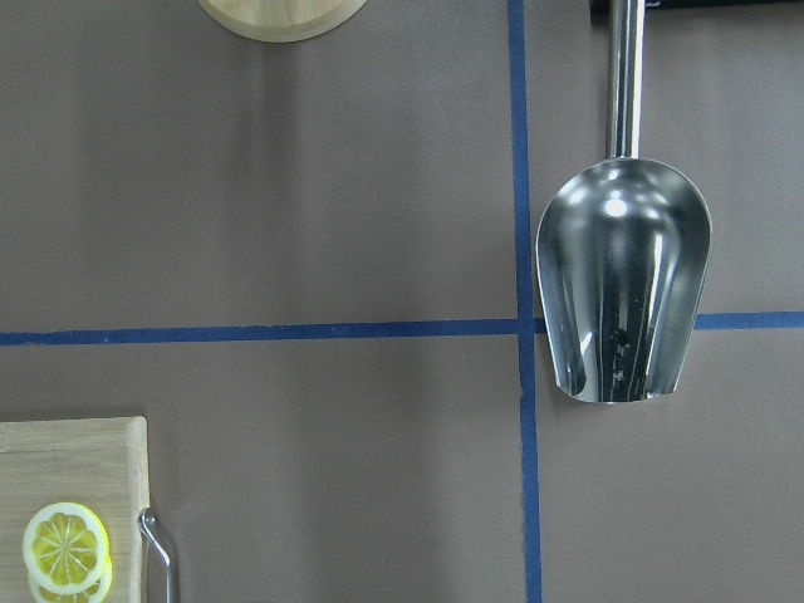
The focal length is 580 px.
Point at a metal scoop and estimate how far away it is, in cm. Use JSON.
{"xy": [626, 226], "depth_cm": 33.3}
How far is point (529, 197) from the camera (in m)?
0.379
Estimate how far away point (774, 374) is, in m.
0.359
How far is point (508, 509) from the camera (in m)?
0.373
